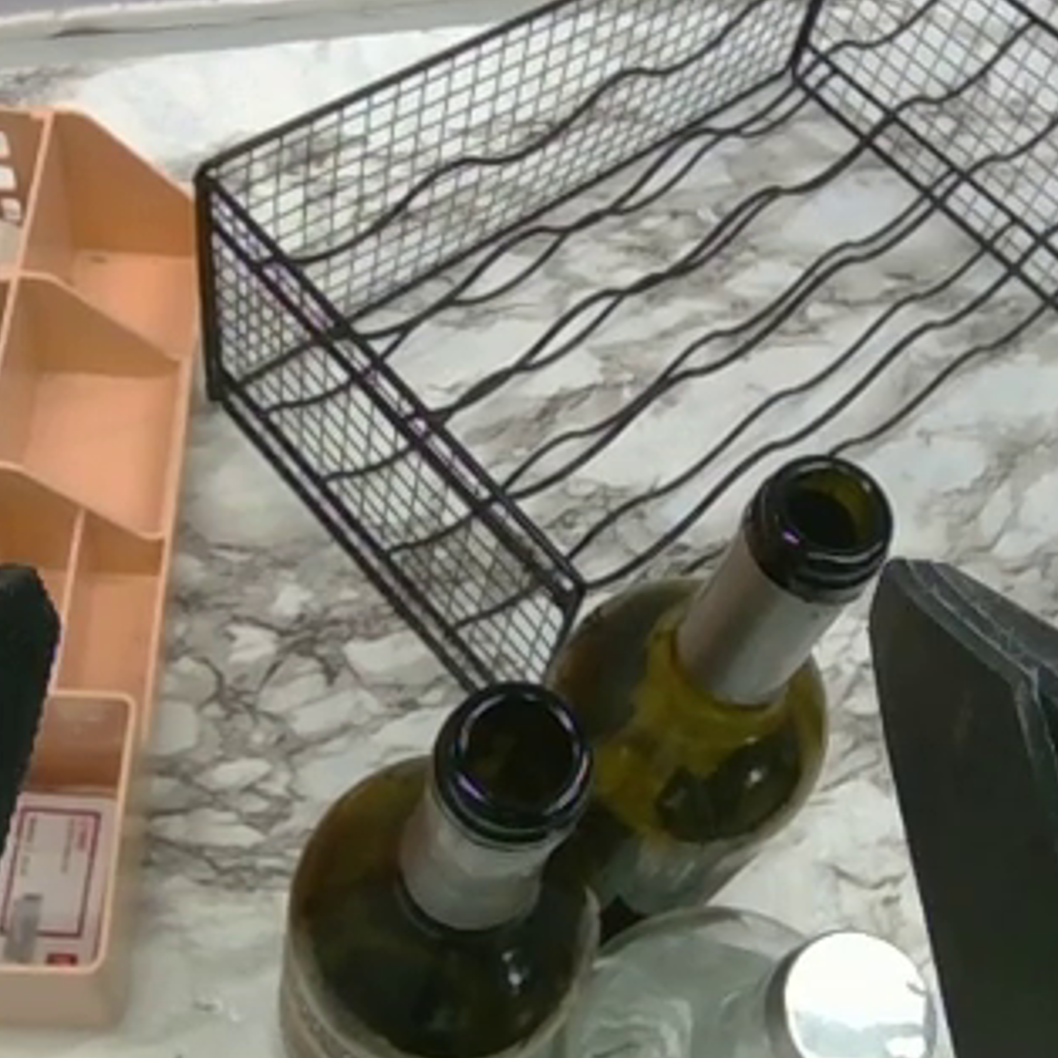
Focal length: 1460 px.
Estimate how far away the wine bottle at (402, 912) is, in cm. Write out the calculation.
Actual size ~ 6.8 cm
Opposite edges: (288, 919), (587, 902)
Size in pixels = sqrt((587 - 288)**2 + (919 - 902)**2) = 299 px
Depth = focal length * actual size / size in pixels = 1460 * 6.8 / 299 = 33.2 cm
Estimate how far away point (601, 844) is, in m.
0.37
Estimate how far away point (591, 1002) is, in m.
0.39
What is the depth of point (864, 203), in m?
0.74
